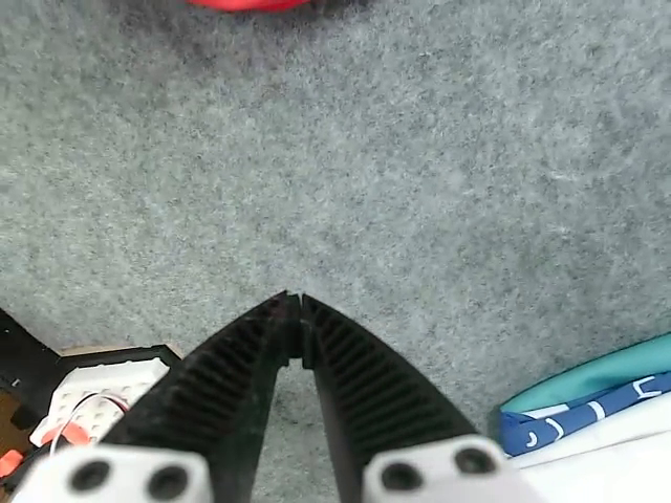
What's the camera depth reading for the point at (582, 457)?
25 cm.
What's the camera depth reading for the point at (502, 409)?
27 cm.
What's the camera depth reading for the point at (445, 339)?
26 cm.
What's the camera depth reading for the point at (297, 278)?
25 cm.
